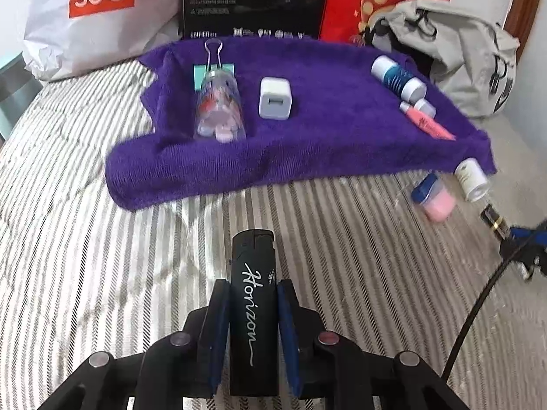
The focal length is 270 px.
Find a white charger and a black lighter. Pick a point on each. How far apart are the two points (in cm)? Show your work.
White charger: pixel (276, 99), depth ≈ 21.3 cm
Black lighter: pixel (254, 309), depth ≈ 11.0 cm
Gap across the image ≈ 14.2 cm
Depth gap = 21.3 - 11.0 = 10.3 cm
Distance = √(gap across the image² + depth gap²) = √(14.2² + 10.3²) = 17.5 cm
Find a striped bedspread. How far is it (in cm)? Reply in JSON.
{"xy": [60, 265], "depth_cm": 14.3}
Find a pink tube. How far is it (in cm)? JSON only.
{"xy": [429, 125], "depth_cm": 23.8}
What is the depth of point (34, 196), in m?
0.17
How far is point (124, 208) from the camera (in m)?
0.17
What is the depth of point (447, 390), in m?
0.05
